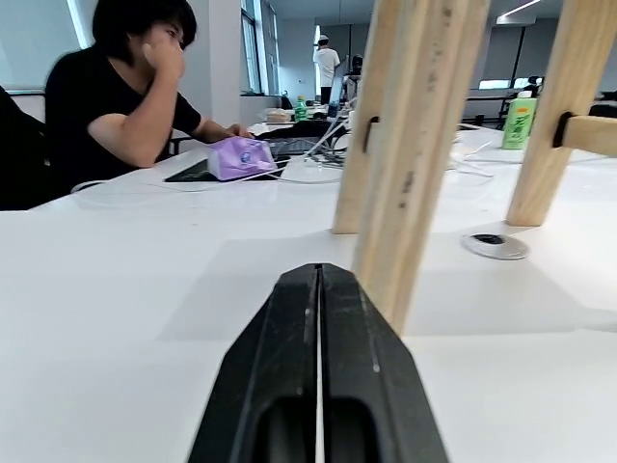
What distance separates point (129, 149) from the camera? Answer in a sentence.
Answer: It's roughly 69.5 cm from the lens.
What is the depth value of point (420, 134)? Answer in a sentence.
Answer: Its depth is about 13.7 cm.
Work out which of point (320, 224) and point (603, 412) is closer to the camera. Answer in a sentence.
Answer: Point (603, 412) sits closer.
